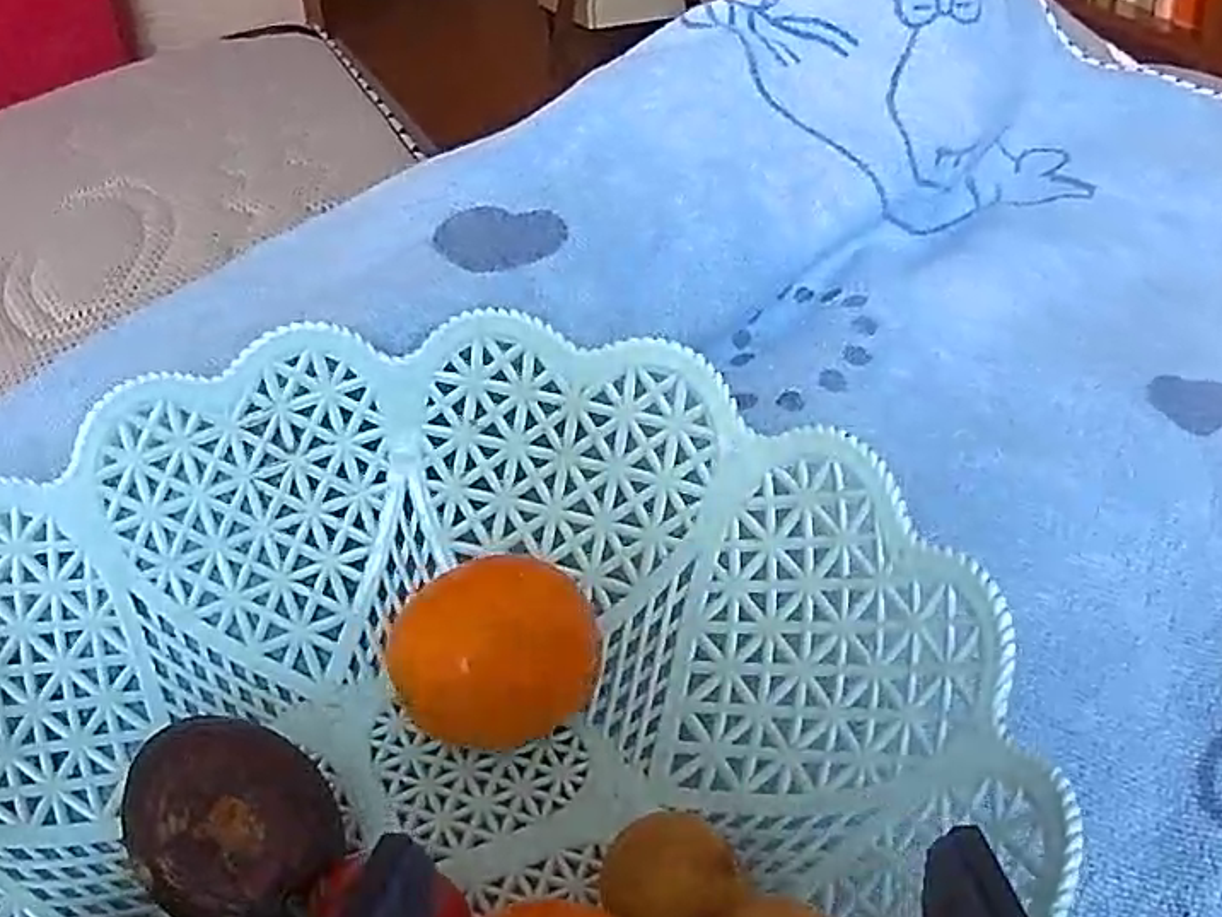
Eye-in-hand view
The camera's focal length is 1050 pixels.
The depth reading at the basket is 0.201 m.
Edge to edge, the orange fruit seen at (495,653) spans 0.039 m.
